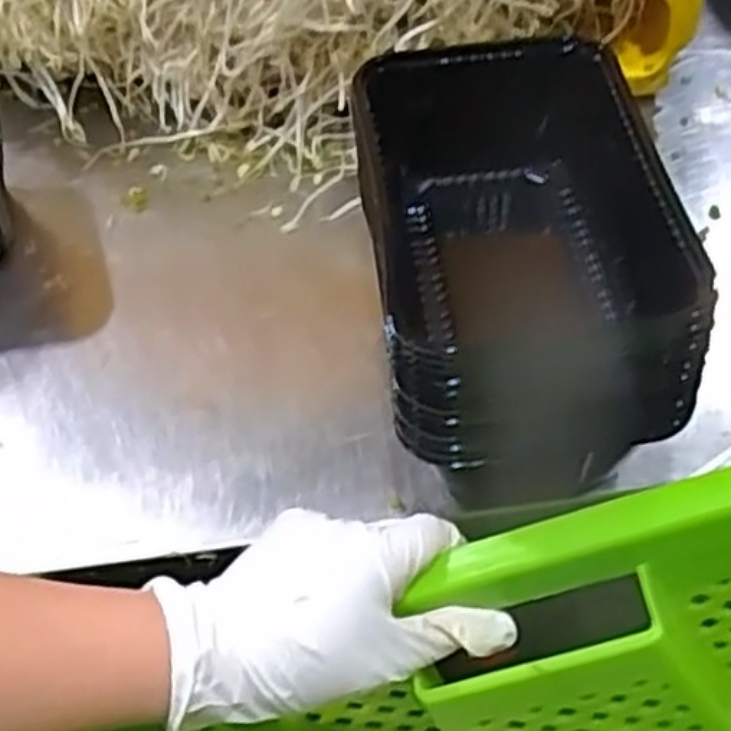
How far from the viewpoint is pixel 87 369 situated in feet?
1.68

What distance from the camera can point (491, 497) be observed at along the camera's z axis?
0.43 meters

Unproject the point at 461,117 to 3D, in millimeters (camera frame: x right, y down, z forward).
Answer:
(46, -118, 465)

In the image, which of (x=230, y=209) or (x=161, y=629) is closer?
(x=161, y=629)

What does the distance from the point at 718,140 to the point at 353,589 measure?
370mm

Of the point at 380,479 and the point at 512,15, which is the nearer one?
the point at 380,479

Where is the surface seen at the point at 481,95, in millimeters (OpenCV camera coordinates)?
(55, -127, 460)

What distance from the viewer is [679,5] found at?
55.5cm

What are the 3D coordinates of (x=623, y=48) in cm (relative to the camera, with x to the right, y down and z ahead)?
(16.0, -19.7, 60.5)

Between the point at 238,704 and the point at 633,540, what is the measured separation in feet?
0.52

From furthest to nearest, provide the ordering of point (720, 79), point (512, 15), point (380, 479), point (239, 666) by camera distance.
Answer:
point (720, 79) > point (512, 15) > point (380, 479) > point (239, 666)

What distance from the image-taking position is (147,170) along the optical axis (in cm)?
60.2

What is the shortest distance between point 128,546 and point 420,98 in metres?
0.25

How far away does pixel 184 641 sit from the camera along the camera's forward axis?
0.35 metres

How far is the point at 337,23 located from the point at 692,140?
0.725ft

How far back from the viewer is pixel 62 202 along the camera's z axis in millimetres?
594

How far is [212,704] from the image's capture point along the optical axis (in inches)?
14.01

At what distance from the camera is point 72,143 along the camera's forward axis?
0.63m

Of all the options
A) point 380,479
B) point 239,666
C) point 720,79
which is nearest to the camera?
point 239,666

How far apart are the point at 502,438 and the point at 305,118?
0.30 metres

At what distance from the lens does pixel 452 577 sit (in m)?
0.38

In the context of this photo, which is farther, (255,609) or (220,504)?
(220,504)

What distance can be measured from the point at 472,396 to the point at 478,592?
84 mm
